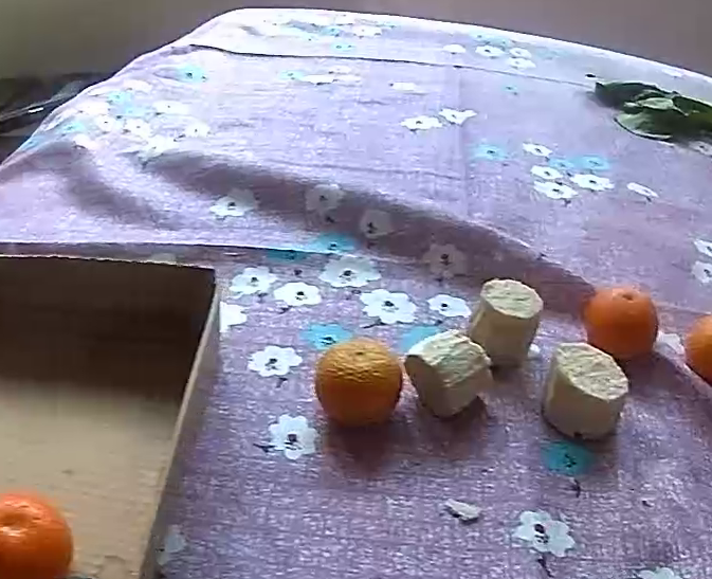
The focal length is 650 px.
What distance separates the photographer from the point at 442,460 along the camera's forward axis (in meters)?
0.23

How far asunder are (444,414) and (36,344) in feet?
0.59

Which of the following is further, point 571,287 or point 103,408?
point 571,287

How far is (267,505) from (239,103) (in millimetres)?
368

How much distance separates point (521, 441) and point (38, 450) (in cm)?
18.6

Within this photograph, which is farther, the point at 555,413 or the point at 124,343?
the point at 124,343

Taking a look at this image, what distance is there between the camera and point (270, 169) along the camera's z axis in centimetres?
37.4

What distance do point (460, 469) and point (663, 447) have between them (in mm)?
86

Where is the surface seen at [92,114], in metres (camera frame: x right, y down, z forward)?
(-0.197, -0.138, 0.454)

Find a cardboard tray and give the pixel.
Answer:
(190,365)

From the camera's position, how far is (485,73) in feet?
1.87

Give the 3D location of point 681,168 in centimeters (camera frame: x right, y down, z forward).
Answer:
(24.3, -9.9, 44.3)

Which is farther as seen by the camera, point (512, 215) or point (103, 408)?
point (512, 215)

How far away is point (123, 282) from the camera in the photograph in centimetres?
25.9

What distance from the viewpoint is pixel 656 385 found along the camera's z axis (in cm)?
26.3

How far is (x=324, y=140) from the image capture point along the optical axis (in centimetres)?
44.2

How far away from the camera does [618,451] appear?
235 millimetres

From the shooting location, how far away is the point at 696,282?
326 mm
